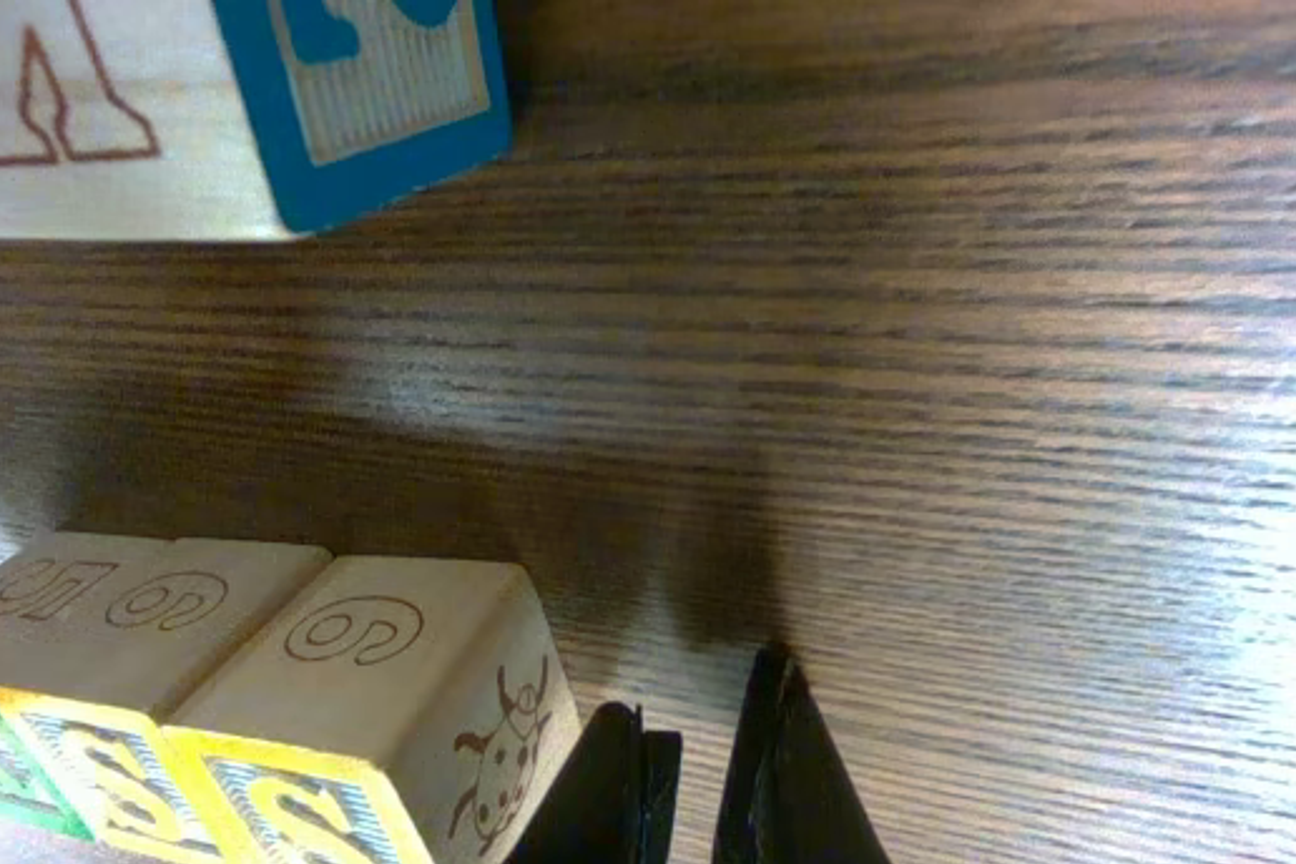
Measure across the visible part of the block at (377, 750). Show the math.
Real span ≈ 4.2 cm
Edges: (264, 857), (537, 601)
Span in the image = √((537 - 264)² + (857 - 601)²) = 374 px
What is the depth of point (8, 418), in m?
0.12
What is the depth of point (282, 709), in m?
0.08
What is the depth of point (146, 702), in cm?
8.7
